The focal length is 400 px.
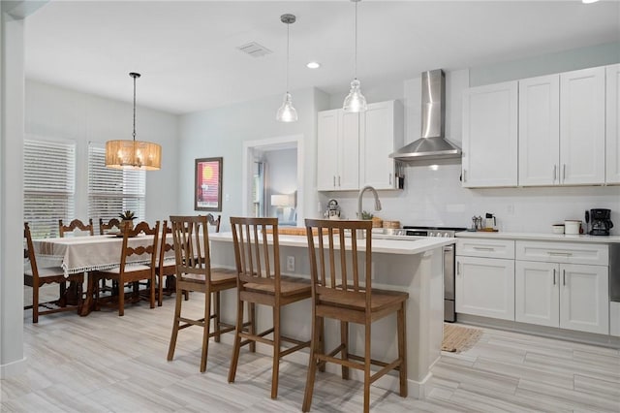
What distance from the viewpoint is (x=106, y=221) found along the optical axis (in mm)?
6152

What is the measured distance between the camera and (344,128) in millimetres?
5285

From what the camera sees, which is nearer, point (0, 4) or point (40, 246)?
point (0, 4)

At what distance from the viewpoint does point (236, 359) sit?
104 inches

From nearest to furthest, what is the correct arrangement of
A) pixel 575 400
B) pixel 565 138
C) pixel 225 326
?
pixel 575 400, pixel 225 326, pixel 565 138

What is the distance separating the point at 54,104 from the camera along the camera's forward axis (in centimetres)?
550

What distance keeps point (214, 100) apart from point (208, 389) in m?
4.64

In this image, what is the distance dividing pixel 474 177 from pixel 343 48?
1.96 metres

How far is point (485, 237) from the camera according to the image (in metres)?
3.95

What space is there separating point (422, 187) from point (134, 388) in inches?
150

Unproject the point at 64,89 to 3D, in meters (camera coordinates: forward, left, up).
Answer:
(5.59, 3.42, 1.63)

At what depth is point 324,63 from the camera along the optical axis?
14.9ft

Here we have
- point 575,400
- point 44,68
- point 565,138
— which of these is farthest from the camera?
point 44,68

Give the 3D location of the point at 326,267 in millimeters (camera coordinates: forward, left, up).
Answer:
(2857, -121, -431)

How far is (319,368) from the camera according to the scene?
2.83 m

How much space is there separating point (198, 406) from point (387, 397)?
44.3 inches

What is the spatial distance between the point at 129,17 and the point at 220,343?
2902mm

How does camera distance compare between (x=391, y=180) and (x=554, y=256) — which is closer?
(x=554, y=256)

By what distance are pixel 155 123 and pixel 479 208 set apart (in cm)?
529

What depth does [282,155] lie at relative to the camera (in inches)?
363

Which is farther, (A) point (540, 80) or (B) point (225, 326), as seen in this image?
(A) point (540, 80)

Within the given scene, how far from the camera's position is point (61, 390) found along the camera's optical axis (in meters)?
2.51

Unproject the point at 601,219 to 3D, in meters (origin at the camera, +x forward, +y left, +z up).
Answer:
(3.82, -2.77, -0.12)
